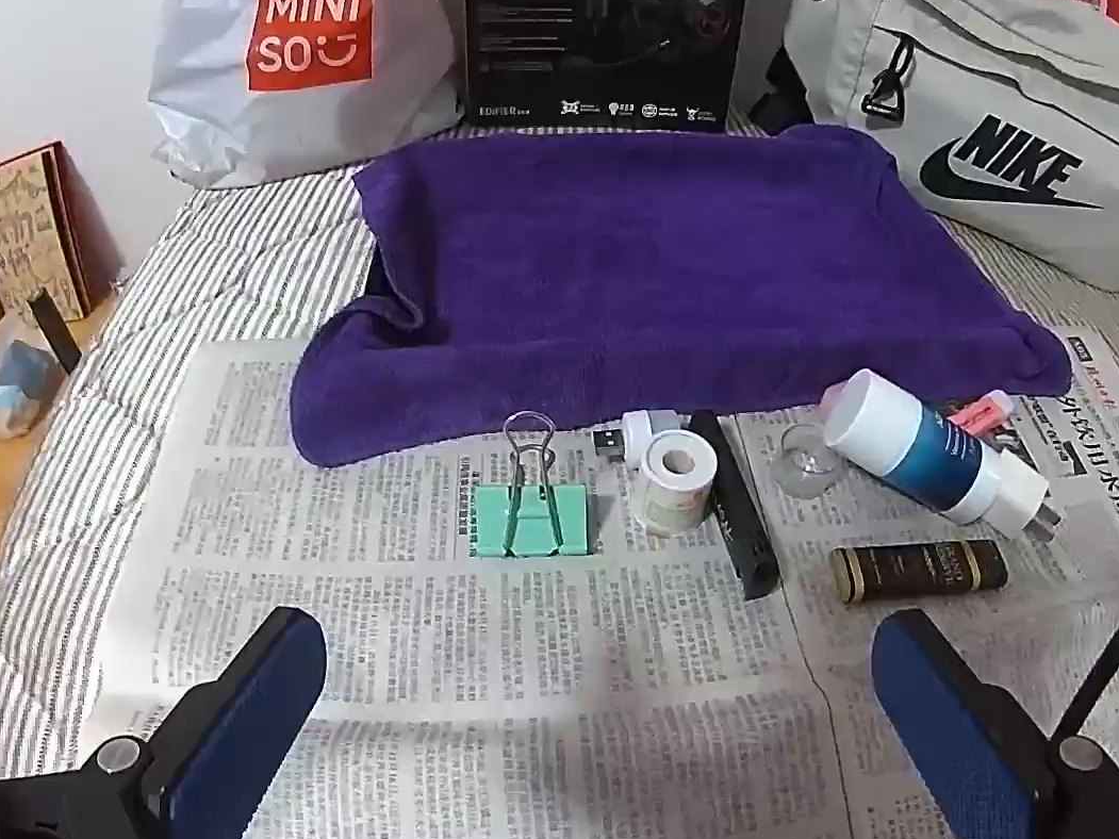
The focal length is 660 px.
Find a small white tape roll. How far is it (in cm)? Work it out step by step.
Position in the image: (672, 482)
Endpoints: (659, 534), (687, 431)
Span in the image = √((687 - 659)² + (534 - 431)²) = 107 px
Real span ≈ 4.1 cm
Distance = focal length × real span / span in the image = 660 × 4.1 / 107 = 25.3 cm
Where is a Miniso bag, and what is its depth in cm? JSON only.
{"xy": [305, 49], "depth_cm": 33.4}
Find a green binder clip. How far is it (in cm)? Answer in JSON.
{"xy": [517, 521], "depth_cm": 24.0}
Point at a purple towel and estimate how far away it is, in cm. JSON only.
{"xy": [583, 280], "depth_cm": 34.4}
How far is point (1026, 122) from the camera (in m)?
0.355
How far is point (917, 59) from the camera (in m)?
0.371
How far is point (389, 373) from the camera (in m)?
0.255
